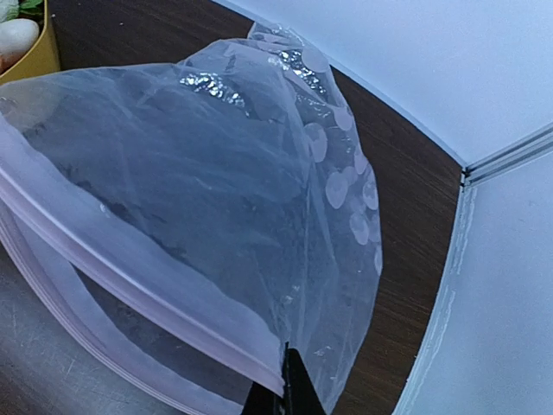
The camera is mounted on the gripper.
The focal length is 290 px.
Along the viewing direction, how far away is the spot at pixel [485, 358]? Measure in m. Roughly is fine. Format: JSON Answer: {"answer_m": 0.28}
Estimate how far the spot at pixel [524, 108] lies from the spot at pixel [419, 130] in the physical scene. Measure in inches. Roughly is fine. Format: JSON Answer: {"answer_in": 8}
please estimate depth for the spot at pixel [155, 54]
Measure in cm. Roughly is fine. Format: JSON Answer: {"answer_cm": 34}
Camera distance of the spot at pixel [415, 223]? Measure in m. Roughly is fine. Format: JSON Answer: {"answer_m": 0.39}
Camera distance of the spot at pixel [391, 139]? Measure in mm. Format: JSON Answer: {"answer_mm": 420}
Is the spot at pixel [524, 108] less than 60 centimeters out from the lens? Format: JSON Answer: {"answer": true}
